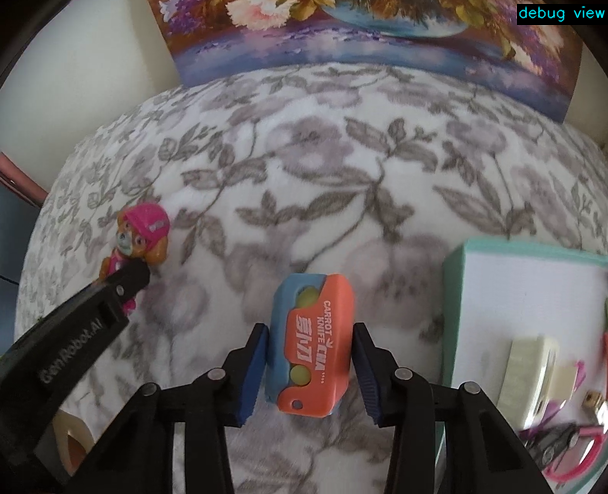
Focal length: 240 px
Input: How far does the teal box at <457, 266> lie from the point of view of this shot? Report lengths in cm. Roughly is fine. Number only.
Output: 10
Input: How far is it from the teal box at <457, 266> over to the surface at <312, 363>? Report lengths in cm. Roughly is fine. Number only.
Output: 8
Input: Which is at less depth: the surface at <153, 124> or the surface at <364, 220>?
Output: surface at <364, 220>
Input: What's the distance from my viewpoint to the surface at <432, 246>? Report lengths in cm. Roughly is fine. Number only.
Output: 13
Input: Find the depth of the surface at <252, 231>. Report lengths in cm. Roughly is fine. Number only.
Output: 16
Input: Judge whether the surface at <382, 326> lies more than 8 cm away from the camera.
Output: yes
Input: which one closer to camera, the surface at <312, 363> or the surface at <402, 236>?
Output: surface at <312, 363>
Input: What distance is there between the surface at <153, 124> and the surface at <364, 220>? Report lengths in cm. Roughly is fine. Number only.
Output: 32
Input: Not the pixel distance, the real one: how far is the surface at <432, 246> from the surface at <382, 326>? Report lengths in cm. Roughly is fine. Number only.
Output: 6
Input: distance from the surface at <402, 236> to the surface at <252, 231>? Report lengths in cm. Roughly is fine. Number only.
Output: 10
